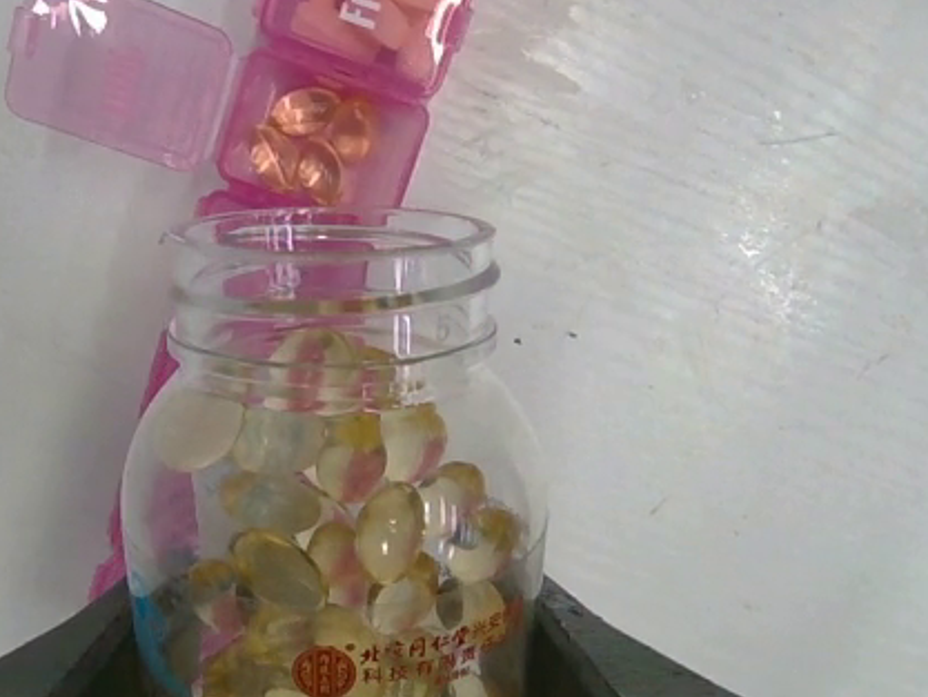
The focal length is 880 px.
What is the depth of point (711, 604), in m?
0.21
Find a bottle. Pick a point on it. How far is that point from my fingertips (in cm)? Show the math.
Where the fingertips would meet: pixel (339, 571), depth ≈ 14.9 cm
Bottle: pixel (337, 522), depth ≈ 9.0 cm
Ahead = object depth − fingertip depth = 9.0 − 14.9 = -5.9 cm
Right of the fingertips ≈ 0.0 cm
Down from the fingertips ≈ -1.2 cm
Distance = √(ahead² + right² + down²) = √((-5.9)² + 0.0² + (-1.2)²) = 6.0 cm
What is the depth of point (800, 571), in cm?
20.7
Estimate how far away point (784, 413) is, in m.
0.20
